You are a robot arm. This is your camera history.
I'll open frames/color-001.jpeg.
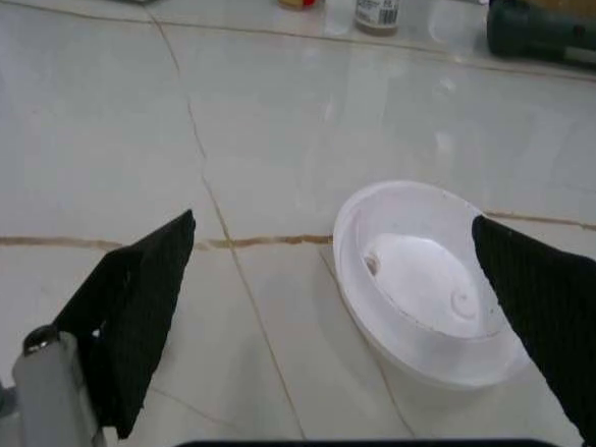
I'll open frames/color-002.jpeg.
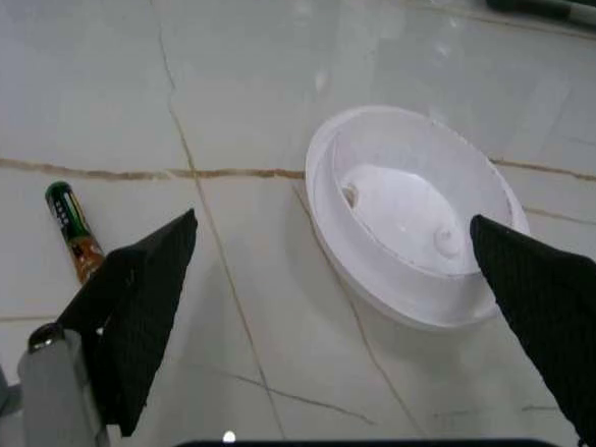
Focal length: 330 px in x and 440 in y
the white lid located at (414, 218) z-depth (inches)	5.5
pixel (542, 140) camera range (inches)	8.4
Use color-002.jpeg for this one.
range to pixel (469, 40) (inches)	11.8
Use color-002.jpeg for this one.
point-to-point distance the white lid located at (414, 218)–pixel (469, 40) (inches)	9.0
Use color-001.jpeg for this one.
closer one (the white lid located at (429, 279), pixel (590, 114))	white lid located at (429, 279)
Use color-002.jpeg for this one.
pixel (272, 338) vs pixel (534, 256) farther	pixel (272, 338)
